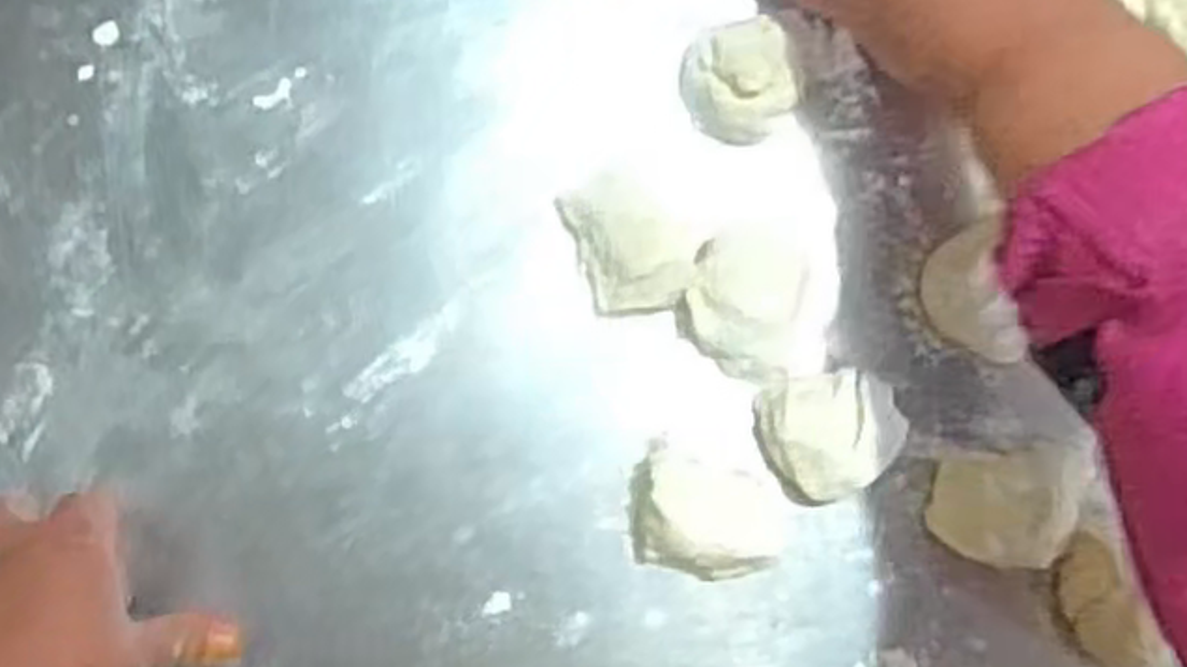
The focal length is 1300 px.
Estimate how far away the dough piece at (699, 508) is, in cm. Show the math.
Endpoints: (629, 510), (788, 510)
Actual size ≈ 6.2 cm
Size in the image = 788 - 629 = 159 px
Distance from the camera = focal length * actual size / size in the image = 1300 * 6.2 / 159 = 50.7 cm
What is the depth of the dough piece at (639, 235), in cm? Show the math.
Endpoints: (565, 230), (706, 231)
Actual size ≈ 5.4 cm
Size in the image = sqrt((706 - 565)^2 + (231 - 230)^2) = 141 px
Distance from the camera = focal length * actual size / size in the image = 1300 * 5.4 / 141 = 49.8 cm
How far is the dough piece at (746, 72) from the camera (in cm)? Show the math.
Endpoints: (739, 20), (739, 145)
Actual size ≈ 4.8 cm
Size in the image = 145 - 20 = 125 px
Distance from the camera = focal length * actual size / size in the image = 1300 * 4.8 / 125 = 49.9 cm
